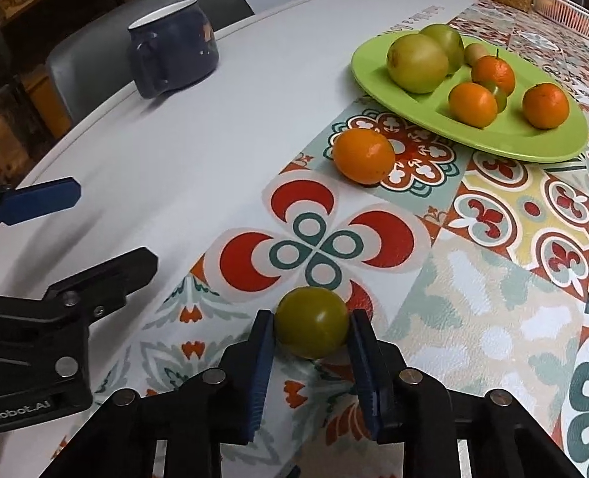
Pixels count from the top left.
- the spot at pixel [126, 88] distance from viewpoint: 31.8 cm.
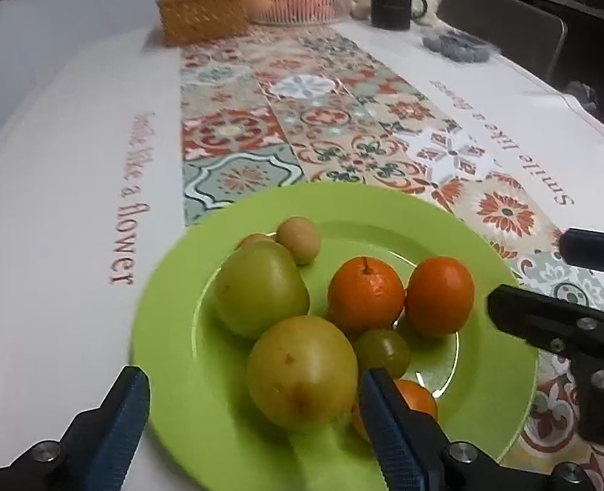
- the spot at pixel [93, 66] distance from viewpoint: 63.9 cm.
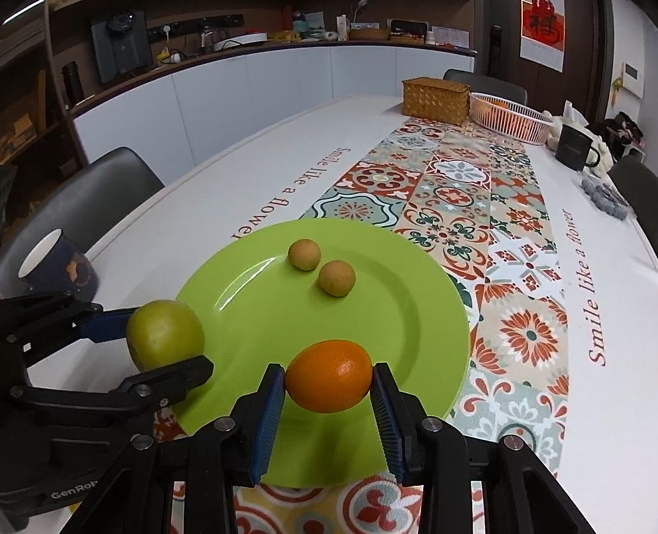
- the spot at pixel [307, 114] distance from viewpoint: 68.2 cm.
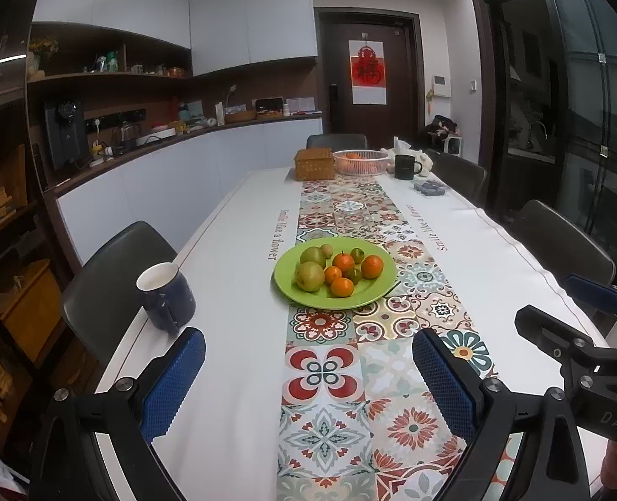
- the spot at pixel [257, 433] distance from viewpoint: 23.6 cm.
